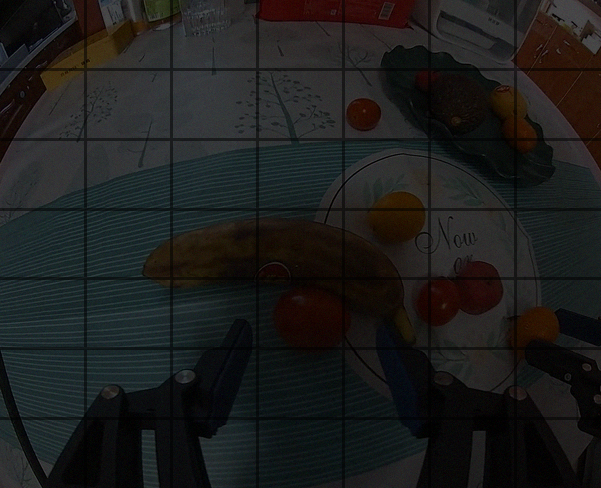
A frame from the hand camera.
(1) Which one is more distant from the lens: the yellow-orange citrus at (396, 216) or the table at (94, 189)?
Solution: I think the table.
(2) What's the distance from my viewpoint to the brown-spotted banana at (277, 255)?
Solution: The camera is 12.5 centimeters from the brown-spotted banana at (277, 255).
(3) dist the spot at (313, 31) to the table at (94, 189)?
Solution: Roughly 36.1 centimeters.
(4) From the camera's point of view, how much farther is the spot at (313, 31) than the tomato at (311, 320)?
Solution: Something like 19.2 centimeters.
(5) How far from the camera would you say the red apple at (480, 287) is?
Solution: That's 13.0 centimeters.
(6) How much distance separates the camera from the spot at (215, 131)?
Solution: The depth is 20.0 centimeters.
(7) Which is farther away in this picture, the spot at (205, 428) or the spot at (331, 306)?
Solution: That's the spot at (331, 306).
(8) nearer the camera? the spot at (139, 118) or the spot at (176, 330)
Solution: The spot at (176, 330) is in front.
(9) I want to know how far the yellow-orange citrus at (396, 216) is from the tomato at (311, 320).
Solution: My estimate is 7.7 centimeters.
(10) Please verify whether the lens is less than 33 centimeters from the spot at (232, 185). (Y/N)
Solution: Y
